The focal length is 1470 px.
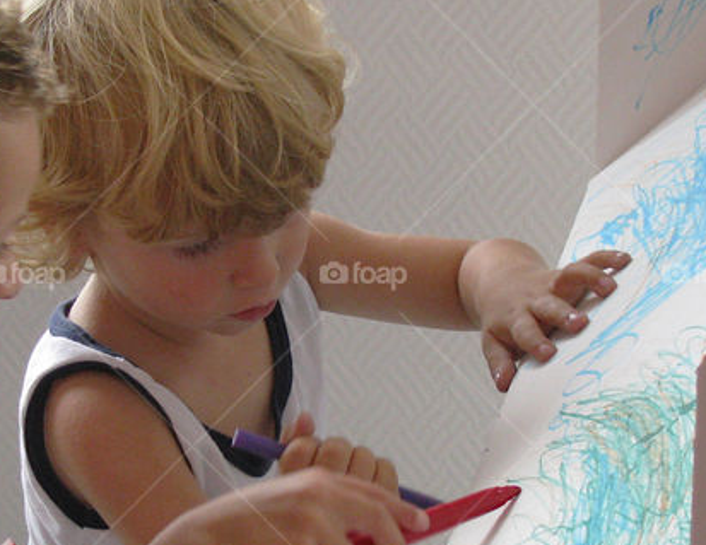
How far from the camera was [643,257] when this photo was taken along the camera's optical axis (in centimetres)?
87

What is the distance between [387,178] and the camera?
1466 mm

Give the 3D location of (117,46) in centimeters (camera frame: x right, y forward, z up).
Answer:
(-12, 77, 12)

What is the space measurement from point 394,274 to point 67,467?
323 mm

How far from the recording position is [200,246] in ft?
2.57

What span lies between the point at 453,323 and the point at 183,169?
317 mm

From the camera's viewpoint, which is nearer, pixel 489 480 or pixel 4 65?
pixel 4 65

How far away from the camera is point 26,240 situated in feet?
2.65

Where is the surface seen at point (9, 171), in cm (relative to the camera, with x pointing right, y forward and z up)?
(-16, 68, 5)

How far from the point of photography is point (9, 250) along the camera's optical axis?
2.40ft

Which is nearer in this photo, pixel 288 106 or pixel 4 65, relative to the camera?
pixel 4 65

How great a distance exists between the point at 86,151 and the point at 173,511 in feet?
0.65

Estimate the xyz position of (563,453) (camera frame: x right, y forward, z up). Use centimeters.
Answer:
(10, 73, -9)

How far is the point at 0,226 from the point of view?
0.67m

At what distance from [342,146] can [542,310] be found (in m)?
0.61

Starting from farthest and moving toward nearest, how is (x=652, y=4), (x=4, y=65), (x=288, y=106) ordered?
(x=652, y=4) → (x=288, y=106) → (x=4, y=65)

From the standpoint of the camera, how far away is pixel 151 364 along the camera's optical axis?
32.1 inches

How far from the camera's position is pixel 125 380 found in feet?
2.50

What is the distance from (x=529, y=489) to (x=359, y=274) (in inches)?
11.7

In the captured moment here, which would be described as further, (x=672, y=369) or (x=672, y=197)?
(x=672, y=197)

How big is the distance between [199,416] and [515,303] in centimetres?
21

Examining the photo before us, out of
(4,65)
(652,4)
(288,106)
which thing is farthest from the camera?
(652,4)

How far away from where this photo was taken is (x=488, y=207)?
1460 mm
